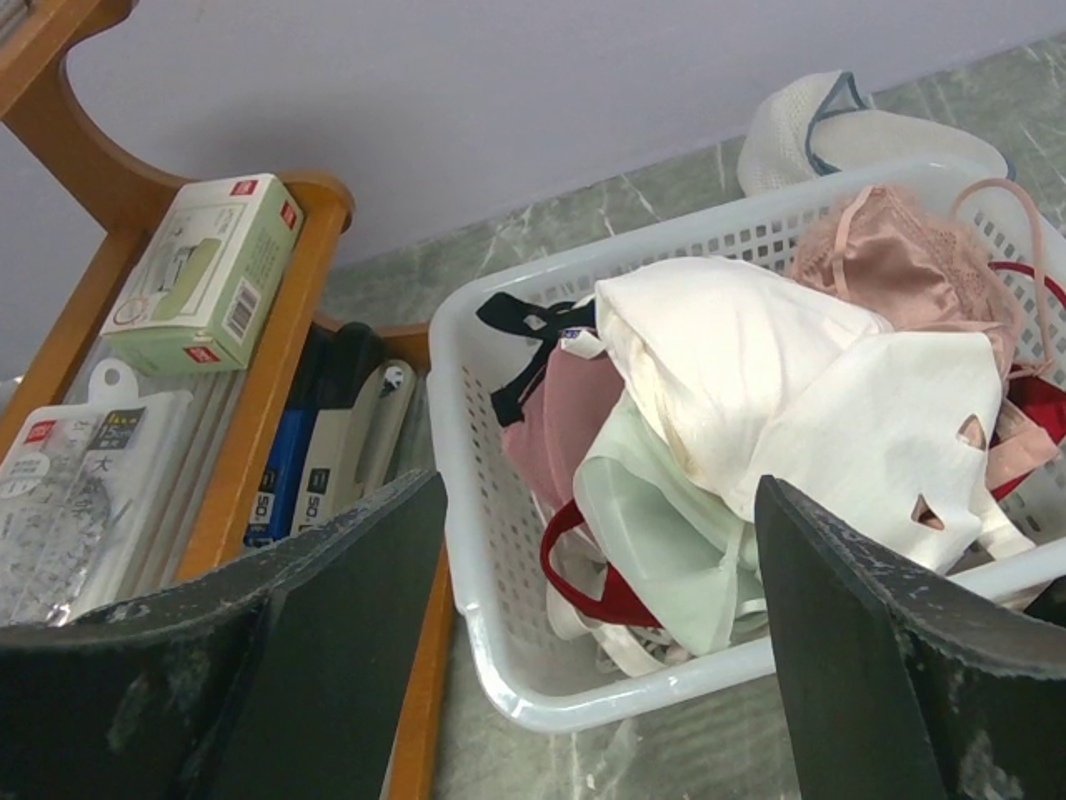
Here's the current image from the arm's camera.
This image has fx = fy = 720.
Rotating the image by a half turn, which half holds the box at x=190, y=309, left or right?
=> Right.
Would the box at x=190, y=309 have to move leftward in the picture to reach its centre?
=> No.
